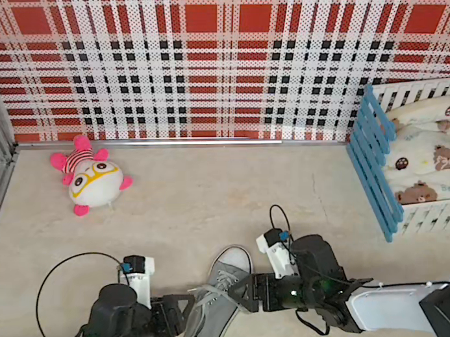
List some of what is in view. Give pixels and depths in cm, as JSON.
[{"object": "white pink plush toy", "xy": [91, 179], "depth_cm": 106.1}, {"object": "blue white slatted crate", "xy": [419, 220], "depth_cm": 102.1}, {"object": "white printed cloth bundle", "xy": [435, 151], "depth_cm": 106.3}]
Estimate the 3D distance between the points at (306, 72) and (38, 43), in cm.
61.9
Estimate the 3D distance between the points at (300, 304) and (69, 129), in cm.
78.6
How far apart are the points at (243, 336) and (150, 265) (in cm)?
24.2
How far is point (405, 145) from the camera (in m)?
1.070
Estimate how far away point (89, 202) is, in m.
1.072
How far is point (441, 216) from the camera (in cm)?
102.2
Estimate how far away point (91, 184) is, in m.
1.061
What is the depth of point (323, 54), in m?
1.096
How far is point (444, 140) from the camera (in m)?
1.106
